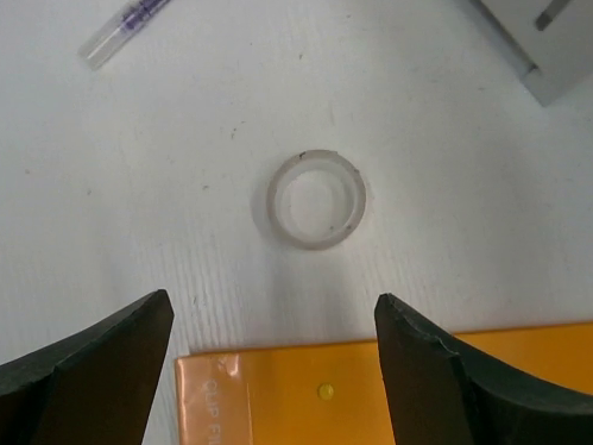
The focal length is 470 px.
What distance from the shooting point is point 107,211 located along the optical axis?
0.26m

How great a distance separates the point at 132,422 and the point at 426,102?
0.21m

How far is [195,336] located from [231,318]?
0.02m

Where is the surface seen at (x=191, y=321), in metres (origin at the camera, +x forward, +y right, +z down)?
(0.247, -0.056, 0.054)

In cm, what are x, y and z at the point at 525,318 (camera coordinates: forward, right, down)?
(24.0, 12.0, 5.0)

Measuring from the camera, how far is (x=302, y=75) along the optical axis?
0.26 m

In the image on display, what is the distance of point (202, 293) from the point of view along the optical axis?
249mm

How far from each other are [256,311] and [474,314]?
11.5 centimetres

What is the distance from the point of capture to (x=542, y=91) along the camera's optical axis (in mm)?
245

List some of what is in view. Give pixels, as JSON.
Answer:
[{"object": "tape ring", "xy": [317, 201]}]

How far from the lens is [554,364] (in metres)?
0.23

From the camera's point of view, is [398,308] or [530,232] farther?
[530,232]

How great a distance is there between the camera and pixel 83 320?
0.25 meters

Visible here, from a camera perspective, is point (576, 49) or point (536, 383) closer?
point (536, 383)

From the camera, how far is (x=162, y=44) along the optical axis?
267 millimetres

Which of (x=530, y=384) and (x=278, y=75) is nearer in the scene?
(x=530, y=384)

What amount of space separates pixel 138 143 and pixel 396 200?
0.14 meters

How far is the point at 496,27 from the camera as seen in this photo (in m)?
0.26
